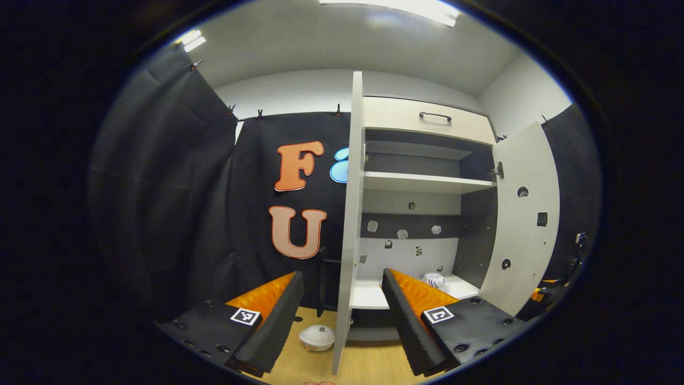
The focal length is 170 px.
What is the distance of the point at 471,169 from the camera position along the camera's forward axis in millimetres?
578

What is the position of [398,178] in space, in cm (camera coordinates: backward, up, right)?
(-48.6, 5.1, 16.7)

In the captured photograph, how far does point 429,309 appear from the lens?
0.230ft

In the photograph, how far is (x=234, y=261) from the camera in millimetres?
724

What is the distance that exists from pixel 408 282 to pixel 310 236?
0.755 m

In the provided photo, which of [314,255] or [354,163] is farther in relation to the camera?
[314,255]

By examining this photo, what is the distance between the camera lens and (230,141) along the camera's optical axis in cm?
82.3

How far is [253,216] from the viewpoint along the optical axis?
84.0cm

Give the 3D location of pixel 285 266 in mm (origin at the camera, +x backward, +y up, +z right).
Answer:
(-829, -454, -314)

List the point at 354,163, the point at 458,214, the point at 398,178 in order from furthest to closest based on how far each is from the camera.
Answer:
1. the point at 458,214
2. the point at 398,178
3. the point at 354,163

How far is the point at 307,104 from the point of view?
1227mm

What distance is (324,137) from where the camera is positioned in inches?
35.94

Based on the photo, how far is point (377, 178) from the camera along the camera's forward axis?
1.642 feet

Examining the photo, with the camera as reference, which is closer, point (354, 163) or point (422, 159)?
point (354, 163)

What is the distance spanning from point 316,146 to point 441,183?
0.671 m

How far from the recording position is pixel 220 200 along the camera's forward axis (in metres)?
0.719

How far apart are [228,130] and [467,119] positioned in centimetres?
122.0

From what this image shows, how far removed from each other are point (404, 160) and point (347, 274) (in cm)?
65.7

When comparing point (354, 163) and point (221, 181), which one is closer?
point (354, 163)

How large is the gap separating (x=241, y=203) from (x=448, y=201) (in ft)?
3.404

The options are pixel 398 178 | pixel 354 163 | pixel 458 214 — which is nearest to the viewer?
pixel 354 163

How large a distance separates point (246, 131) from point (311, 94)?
70.9 centimetres

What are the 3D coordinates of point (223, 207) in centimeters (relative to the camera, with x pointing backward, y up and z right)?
(-72.8, -7.7, -61.1)
